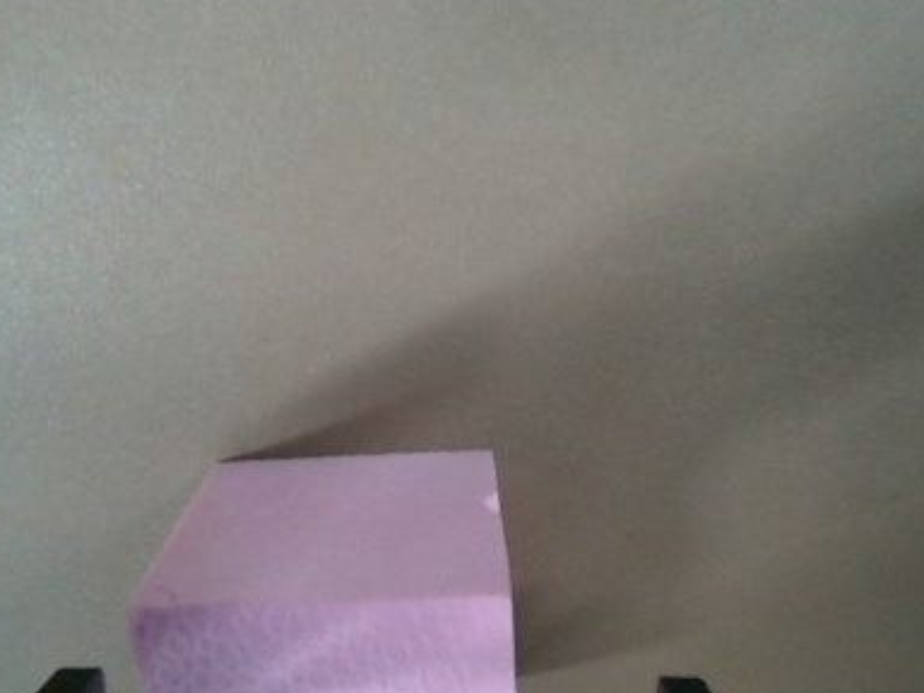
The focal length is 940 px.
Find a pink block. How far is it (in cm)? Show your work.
Position in the image: (323, 612)
Endpoints: (145, 691), (513, 675)
Apparent size = sqrt((513 - 145)**2 + (691 - 675)**2) = 368 px
Physical size ~ 5.7 cm
Depth = focal length * physical size / apparent size = 940 * 5.7 / 368 = 14.6 cm
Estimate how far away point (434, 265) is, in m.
0.186
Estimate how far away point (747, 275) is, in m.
0.185
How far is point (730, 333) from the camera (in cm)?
18.9
